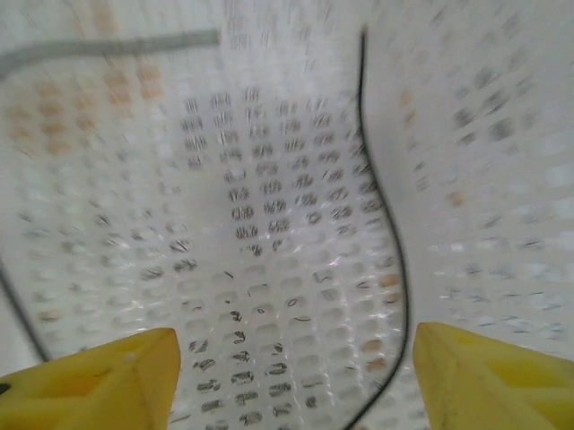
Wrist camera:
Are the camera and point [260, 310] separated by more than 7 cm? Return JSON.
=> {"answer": true}
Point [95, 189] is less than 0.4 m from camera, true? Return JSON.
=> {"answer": true}
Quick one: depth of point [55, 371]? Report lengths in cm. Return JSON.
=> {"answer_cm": 7.0}
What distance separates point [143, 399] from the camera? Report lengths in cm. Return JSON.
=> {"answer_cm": 7.5}
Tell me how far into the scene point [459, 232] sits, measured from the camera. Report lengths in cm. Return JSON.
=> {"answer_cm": 15.0}
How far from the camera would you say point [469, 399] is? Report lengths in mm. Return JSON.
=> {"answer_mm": 66}
